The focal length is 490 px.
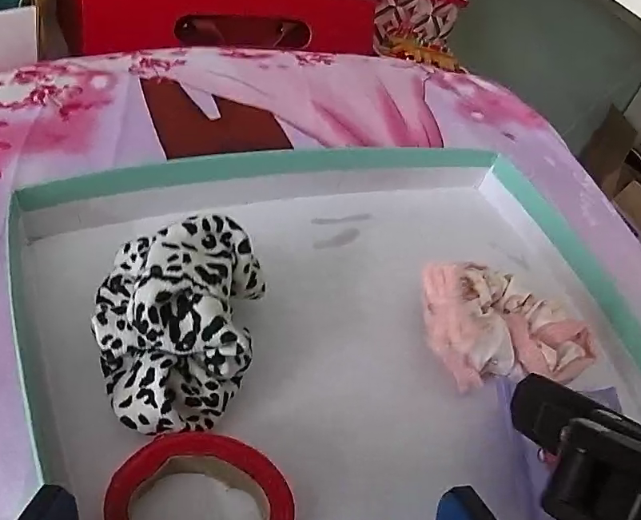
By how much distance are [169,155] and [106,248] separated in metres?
0.082

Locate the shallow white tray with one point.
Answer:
(33, 369)

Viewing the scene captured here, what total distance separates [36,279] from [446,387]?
180mm

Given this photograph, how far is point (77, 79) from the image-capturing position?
298 mm

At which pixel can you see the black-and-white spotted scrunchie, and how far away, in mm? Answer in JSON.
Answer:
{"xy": [177, 329], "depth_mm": 137}

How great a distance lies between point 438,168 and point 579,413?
20.5 centimetres

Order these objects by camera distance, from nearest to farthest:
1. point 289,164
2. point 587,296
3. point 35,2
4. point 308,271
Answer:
1. point 308,271
2. point 289,164
3. point 587,296
4. point 35,2

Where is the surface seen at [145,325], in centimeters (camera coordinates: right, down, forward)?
(-5.0, 1.8, 13.2)

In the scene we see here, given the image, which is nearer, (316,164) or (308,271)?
(308,271)

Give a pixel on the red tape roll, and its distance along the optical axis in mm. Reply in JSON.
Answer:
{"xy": [201, 513], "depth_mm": 137}

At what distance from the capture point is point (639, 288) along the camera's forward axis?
1.103ft

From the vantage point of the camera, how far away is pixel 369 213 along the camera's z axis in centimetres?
26.9

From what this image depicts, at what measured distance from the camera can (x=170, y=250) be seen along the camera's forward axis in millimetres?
145

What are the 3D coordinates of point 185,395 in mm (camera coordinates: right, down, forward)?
(-42, 42, 144)

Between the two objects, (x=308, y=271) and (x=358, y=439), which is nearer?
(x=358, y=439)

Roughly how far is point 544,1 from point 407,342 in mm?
1140

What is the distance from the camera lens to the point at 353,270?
0.767 feet

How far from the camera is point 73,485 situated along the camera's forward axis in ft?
0.424

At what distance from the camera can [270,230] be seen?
0.236 metres

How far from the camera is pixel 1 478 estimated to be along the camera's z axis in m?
0.123
